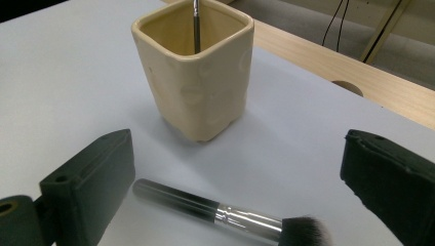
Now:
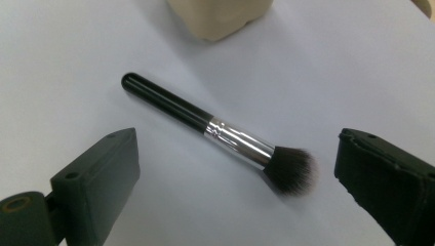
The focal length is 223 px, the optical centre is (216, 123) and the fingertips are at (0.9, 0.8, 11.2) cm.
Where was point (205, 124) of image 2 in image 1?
[214, 212]
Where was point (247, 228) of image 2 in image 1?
out of view
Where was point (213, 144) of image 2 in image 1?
[223, 231]
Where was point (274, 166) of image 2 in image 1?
[286, 238]
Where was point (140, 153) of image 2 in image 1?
out of view
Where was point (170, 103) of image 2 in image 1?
[178, 198]
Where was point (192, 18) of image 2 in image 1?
[187, 126]
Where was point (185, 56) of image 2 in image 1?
[184, 158]
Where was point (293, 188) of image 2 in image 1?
out of view
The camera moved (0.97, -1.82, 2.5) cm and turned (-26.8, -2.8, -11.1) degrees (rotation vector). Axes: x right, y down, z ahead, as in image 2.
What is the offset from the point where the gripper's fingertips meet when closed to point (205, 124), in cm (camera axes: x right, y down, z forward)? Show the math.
Match in image 1: (214, 212)
Lens distortion: small
Corrected for the turn = (214, 212) rotated by (26.8, 2.8, 11.1) degrees = (219, 103)
Parallax in y = 103 - 124 = -21 px
Pixels from centre = 103 - 123 = -20 px
Depth = (focal length * move down - pixels from centre * move ahead) / parallax = (223 * (-1.82) - (-20) * 2.5) / (-21) = (-405.86 - (-50)) / (-21) = -355.86 / (-21) = 16.9 cm
Right of the camera = (x - centre x) * depth / focal length = (205 - 216) * 16.9 / 223 = -0.8 cm
Down from the camera = (y - centre y) * depth / focal length = (124 - 123) * 16.9 / 223 = 0.1 cm
From the fingertips = (right, down, depth) - fingertips = (-0.8, 0.1, 16.9) - (0.9, 0.8, 11.2) = (-1.7, -0.7, 5.7) cm
Between the fingers? no
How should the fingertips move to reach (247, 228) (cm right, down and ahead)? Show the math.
Match in image 1: out of view, so can't triangulate
Depth by eye ~ 16.5 cm
Right of the camera = (x - centre x) * depth / focal length = (247 - 216) * 16.5 / 223 = 2.3 cm
Down from the camera = (y - centre y) * depth / focal length = (228 - 123) * 16.5 / 223 = 7.8 cm
From the fingertips = (right, down, depth) - fingertips = (2.3, 7.8, 16.5) - (0.9, 0.8, 11.2) = (1.4, 7.0, 5.3) cm
Between the fingers? no
